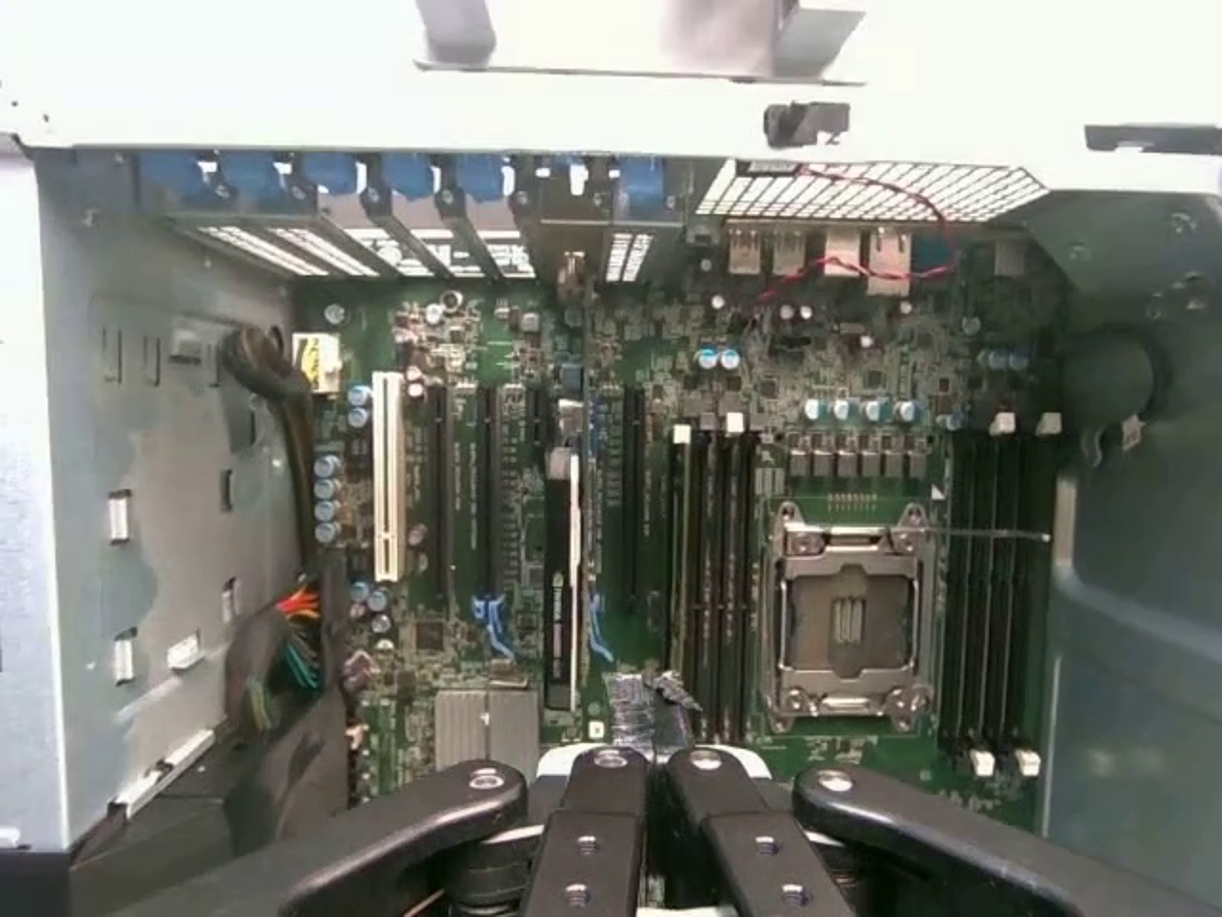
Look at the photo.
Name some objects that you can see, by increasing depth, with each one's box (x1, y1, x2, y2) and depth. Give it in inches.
black cable bundle: [220, 327, 315, 565], 10.0 in
green computer motherboard: [298, 245, 1062, 827], 12.7 in
silver CPU socket: [762, 502, 934, 732], 12.9 in

